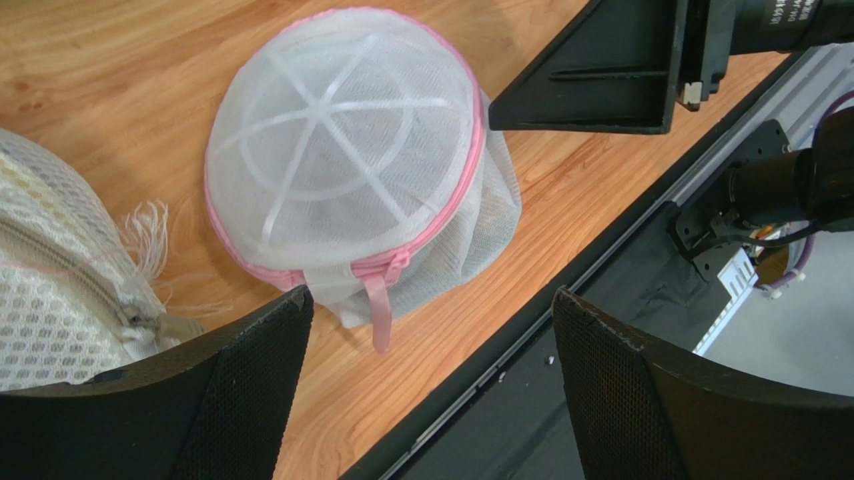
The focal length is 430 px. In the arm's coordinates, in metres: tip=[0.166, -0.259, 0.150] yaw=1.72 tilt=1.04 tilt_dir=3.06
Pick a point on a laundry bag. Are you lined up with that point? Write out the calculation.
Laundry bag: pixel (363, 187)
Going straight down, the gripper lands at: (378, 297)
Error right in the image ≈ -0.013 m
Error up in the image ≈ 0.050 m
Image right, in the arm's axes = (cos(yaw), sin(yaw)) = (cos(1.72), sin(1.72)) = (-0.149, 0.989)
Image up, in the arm's axes = (-sin(yaw), cos(yaw)) = (-0.989, -0.149)
Move = error right · image right + error up · image up = -0.013 · (-0.149, 0.989) + 0.050 · (-0.989, -0.149) = (-0.048, -0.020) m
Target = tip + move = (0.166, -0.259) + (-0.048, -0.020) = (0.118, -0.279) m
Distance to move = √((-0.048)² + (-0.020)²) = 0.052 m
Lined up (within 0.02 m)? 0.052 ≥ 0.02, so no
